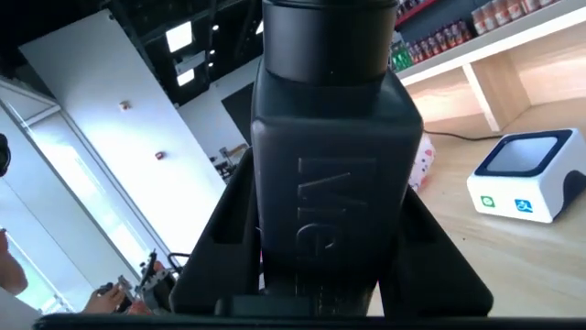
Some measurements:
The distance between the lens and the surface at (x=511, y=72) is 599mm.
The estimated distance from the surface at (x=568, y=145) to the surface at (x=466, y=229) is 147mm.
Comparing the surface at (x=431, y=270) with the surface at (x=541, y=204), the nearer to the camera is the surface at (x=431, y=270).
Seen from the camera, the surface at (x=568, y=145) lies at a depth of 341mm.
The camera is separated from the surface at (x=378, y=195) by 68mm.
